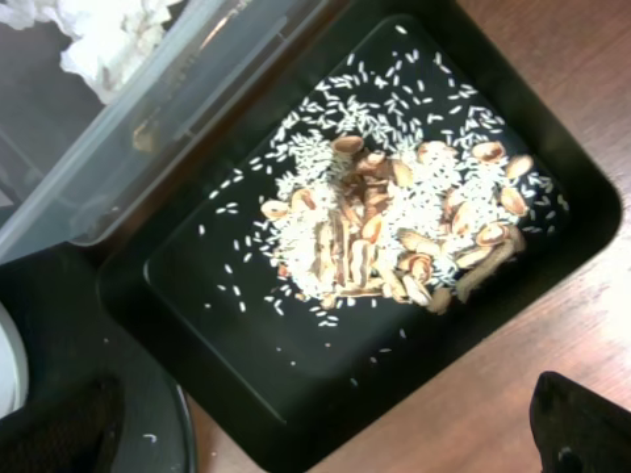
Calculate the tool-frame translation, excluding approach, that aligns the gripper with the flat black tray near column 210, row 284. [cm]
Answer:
8.2 left / 8.6 down
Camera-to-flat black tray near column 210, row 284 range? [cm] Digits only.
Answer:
30.2
